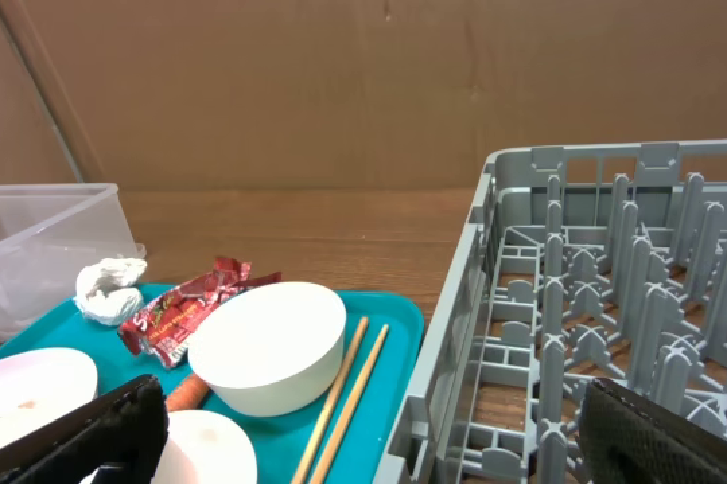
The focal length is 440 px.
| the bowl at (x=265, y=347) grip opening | 4.5 inches. |
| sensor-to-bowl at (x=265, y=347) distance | 12.9 inches. |
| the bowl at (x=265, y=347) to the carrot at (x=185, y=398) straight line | 2.7 inches. |
